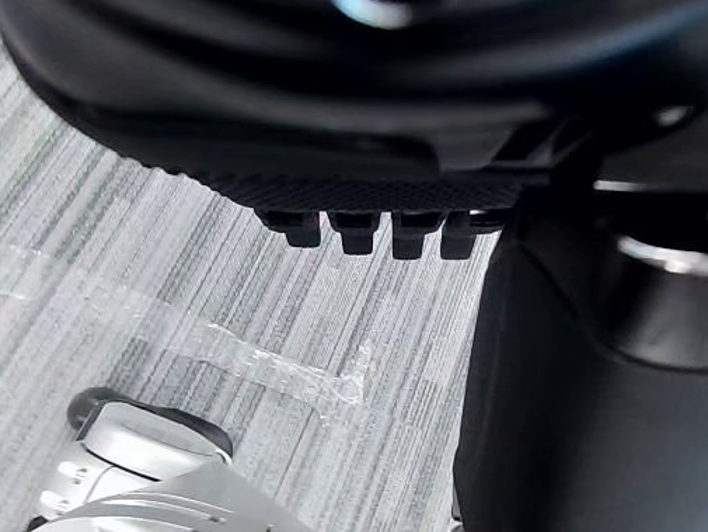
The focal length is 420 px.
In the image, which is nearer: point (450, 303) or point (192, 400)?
point (192, 400)

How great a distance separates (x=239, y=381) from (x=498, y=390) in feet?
1.88

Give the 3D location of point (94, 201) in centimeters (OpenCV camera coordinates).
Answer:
(-33.3, -8.1, 57.8)

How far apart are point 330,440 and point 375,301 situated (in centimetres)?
22.1

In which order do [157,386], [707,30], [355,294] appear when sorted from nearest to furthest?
1. [707,30]
2. [157,386]
3. [355,294]

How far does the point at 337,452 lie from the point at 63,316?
0.40 meters

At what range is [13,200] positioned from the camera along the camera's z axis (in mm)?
553

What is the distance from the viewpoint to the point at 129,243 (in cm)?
57.7

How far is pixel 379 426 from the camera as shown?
0.62 m

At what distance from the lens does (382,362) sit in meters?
0.64

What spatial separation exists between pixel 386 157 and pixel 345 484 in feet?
2.06

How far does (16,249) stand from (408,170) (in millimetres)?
639

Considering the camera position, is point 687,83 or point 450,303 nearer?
point 687,83

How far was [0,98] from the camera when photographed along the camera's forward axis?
57.8 centimetres

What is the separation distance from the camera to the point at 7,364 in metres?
0.51

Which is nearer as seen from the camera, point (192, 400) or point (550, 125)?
point (550, 125)

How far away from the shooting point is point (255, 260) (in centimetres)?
62.1

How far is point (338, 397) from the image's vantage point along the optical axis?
2.001ft

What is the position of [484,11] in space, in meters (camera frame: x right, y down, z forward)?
(0.013, -0.025, 0.043)

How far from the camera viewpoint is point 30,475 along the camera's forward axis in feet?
1.61

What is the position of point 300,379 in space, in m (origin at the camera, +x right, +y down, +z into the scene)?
(-0.077, 0.165, 0.601)

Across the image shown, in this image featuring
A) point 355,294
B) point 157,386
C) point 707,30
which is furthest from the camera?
point 355,294
